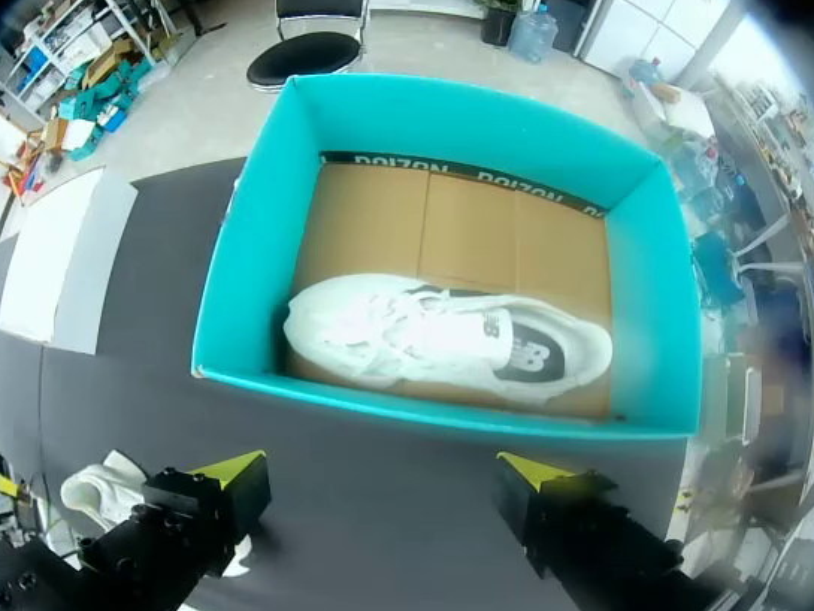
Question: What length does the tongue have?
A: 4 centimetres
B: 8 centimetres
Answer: B

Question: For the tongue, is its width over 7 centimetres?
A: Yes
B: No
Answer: B

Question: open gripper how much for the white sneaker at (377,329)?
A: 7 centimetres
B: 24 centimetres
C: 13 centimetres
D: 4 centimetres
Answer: A

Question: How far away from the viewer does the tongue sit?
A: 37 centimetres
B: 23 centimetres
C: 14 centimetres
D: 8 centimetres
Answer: B

